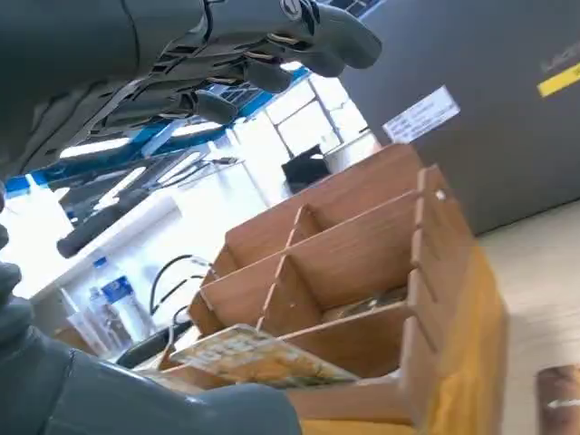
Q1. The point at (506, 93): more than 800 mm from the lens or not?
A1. No.

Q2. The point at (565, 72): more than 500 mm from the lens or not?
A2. No.

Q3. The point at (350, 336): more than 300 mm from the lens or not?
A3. No.

